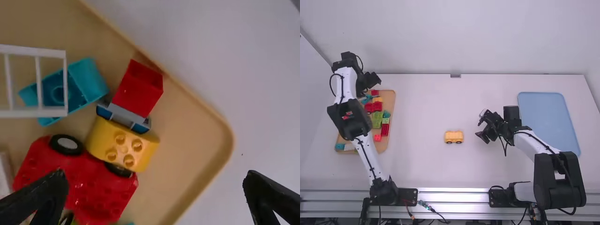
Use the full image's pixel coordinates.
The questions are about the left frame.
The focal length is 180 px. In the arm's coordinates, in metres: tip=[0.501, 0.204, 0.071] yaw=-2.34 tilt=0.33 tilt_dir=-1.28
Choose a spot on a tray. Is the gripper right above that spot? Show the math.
Tray: pixel (187, 189)
Going straight down, the gripper lands at: (142, 140)
Offset right in the picture ≈ 0.054 m
Offset up in the picture ≈ -0.070 m
Picture right, in the arm's axes = (cos(yaw), sin(yaw)) = (cos(-2.34), sin(-2.34)) = (-0.696, -0.718)
Picture up, in the arm's axes = (-sin(yaw), cos(yaw)) = (0.718, -0.696)
Move = offset right × picture right + offset up × picture up = 0.054 × (-0.696, -0.718) + (-0.070) × (0.718, -0.696) = (-0.088, 0.010) m
Goal = tip + move = (0.501, 0.204) + (-0.088, 0.010) = (0.413, 0.214) m
Distance to move = √((-0.088)² + 0.010²) = 0.089 m
Lined up (within 0.02 m)? 0.089 ≥ 0.02, so no
